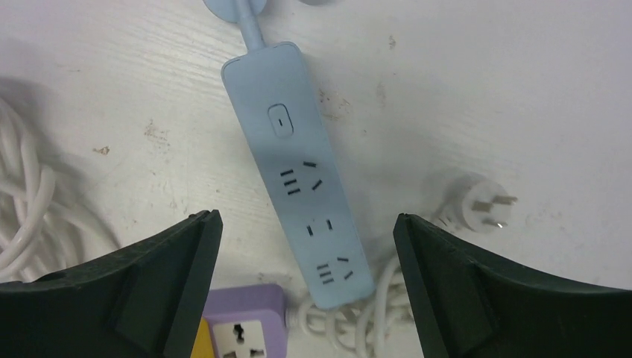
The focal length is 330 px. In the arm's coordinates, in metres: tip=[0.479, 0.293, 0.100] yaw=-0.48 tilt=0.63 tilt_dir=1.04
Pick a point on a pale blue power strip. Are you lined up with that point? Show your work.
Pale blue power strip: pixel (264, 76)
Spot straight below the gripper: (305, 190)
Error right in the picture: about -0.022 m
Error up in the picture: about 0.064 m
Picture right, in the arm's axes = (cos(yaw), sin(yaw)) = (cos(-0.48), sin(-0.48)) = (0.887, -0.462)
Picture up, in the arm's axes = (-sin(yaw), cos(yaw)) = (0.462, 0.887)
Move = error right * picture right + error up * picture up = -0.022 * (0.887, -0.462) + 0.064 * (0.462, 0.887) = (0.010, 0.067) m
New position = tip + move = (0.479, 0.293) + (0.010, 0.067) = (0.489, 0.360) m
Distance to move = sqrt(0.010^2 + 0.067^2) = 0.068 m
Lined up (within 0.02 m)? 0.068 >= 0.02, so no
